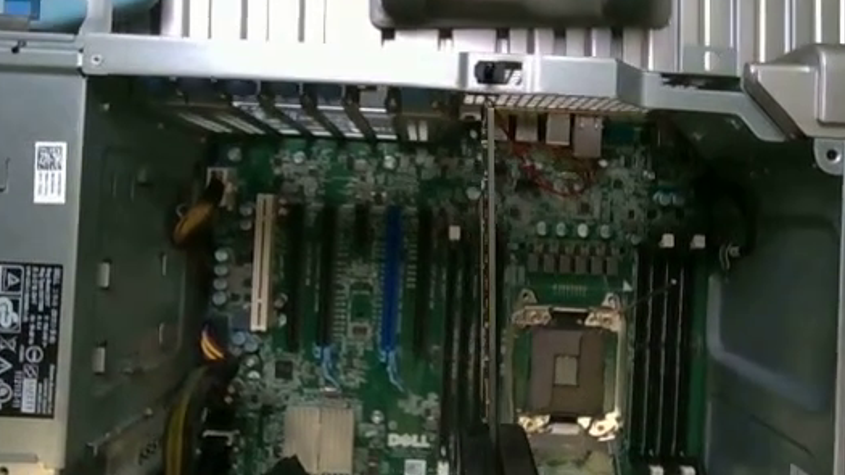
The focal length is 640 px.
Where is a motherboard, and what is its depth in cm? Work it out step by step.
Position in the image: (343, 311)
Opposite edges: (210, 304), (701, 314)
Size in the image = √((701 − 210)² + (314 − 304)²) = 491 px
Real size ≈ 31.8 cm
Distance = focal length × real size ÷ size in the image = 640 × 31.8 ÷ 491 = 41.5 cm
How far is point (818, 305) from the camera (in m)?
0.294
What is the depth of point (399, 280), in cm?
41.2
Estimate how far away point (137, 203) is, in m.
0.318
